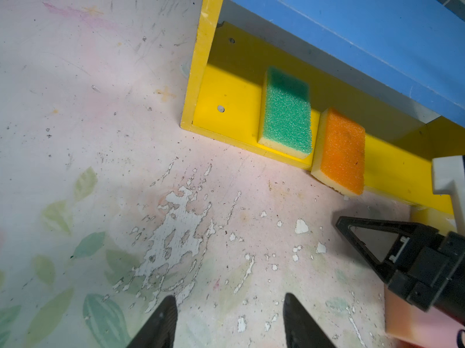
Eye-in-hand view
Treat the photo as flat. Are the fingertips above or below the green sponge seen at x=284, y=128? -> below
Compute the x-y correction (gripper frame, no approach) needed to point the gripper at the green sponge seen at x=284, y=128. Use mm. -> 75 to the right, 42 up
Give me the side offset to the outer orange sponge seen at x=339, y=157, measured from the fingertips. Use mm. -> 155 to the right
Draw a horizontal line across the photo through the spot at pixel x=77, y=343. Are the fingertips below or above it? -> above
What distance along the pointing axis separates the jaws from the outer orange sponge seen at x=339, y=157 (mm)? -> 194
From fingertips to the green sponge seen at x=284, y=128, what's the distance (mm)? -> 211
